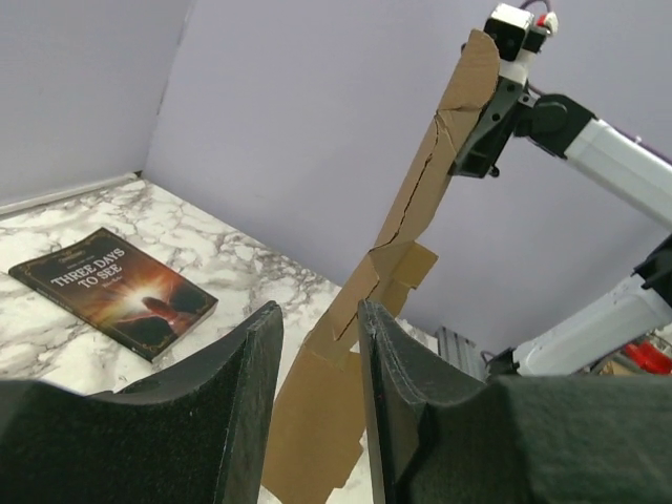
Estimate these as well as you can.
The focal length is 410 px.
dist the surface at x=581, y=243 to the surface at x=392, y=338?

~82.1 cm

What is the distance between the camera and the surface at x=564, y=179?

~75.1 cm

Depth estimate for the surface at x=486, y=305, please.

~87.1 cm

What's the depth of the surface at x=392, y=338 in this frame?

~10.3 cm

depth of the surface at x=622, y=124

~70.0 cm

